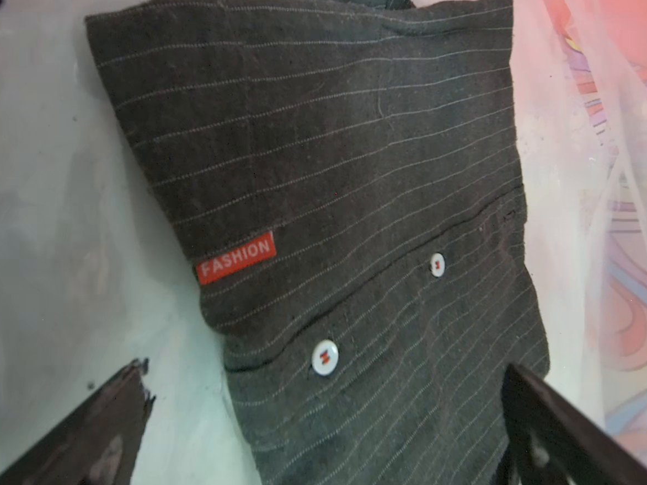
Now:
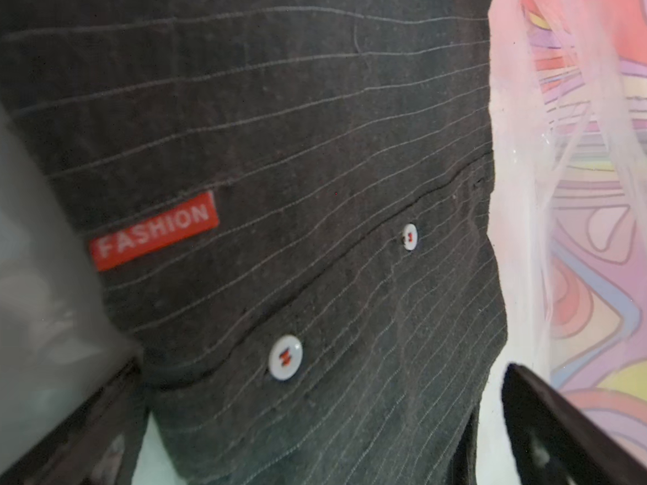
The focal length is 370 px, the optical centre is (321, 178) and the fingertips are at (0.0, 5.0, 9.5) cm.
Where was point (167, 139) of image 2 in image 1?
[244, 197]
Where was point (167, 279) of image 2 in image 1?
[241, 291]
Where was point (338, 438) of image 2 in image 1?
[371, 433]
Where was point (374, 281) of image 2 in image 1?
[401, 302]
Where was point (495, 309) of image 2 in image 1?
[535, 337]
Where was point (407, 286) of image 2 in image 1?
[437, 308]
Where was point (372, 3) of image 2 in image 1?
[394, 77]
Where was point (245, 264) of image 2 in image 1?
[293, 283]
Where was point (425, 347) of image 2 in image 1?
[458, 367]
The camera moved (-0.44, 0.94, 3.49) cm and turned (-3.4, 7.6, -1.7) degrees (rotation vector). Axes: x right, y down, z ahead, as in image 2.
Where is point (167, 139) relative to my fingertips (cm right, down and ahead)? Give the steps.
Same point in image 1: (244, 197)
Lens distortion: small, but non-square pixels can throw off triangulation
Depth by eye ≈ 8.8 cm
Right of the camera = (x - centre x) * depth / focal length = (167 - 321) * 8.8 / 370 = -3.7 cm
Down from the camera = (y - centre y) * depth / focal length = (139 - 178) * 8.8 / 370 = -0.9 cm
From the fingertips = (right, down, depth) - fingertips = (-3.7, -0.9, 8.8) - (0.0, 5.0, 9.5) = (-3.7, -5.9, -0.7) cm
Between the fingers? no
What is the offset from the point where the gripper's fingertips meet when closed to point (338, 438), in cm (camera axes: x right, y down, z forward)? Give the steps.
Same point in image 1: (371, 433)
Lens distortion: small, but non-square pixels can throw off triangulation
Depth by eye ≈ 14.3 cm
Right of the camera ≈ 0.6 cm
Down from the camera ≈ 9.4 cm
From the fingertips = (right, down, depth) - fingertips = (0.6, 9.4, 14.3) - (0.0, 5.0, 9.5) = (0.6, 4.4, 4.8) cm
Between the fingers? no
